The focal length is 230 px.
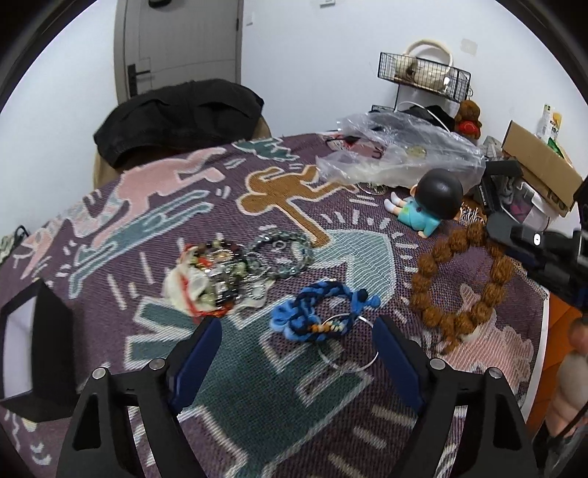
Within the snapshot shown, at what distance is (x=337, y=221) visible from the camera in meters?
0.265

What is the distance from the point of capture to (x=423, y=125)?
0.288m

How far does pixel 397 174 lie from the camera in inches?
10.42

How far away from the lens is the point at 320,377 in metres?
0.143

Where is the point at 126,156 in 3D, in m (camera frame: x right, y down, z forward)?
(-0.400, -0.233, 0.383)

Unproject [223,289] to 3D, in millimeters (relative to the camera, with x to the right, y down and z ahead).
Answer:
(-58, 28, 176)

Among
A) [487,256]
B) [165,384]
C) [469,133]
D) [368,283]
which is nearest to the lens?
[165,384]

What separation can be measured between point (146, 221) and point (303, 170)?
0.253m

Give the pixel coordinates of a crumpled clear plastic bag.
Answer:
(397, 154)

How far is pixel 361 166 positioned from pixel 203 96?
47.0cm

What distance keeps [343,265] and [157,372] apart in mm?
185

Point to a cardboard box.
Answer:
(540, 162)

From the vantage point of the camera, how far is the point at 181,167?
0.338 m

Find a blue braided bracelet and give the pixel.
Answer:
[312, 313]

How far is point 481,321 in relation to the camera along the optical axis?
0.111 metres

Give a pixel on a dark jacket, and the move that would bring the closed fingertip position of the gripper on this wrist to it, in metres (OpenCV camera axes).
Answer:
(180, 114), offset (-0.298, -0.399, 0.314)

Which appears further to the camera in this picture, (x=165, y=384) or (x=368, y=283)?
(x=368, y=283)

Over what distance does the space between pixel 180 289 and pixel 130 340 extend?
0.067 metres

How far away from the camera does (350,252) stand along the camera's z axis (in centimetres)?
23.1

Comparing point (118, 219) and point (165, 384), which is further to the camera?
point (118, 219)

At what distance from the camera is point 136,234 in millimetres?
233
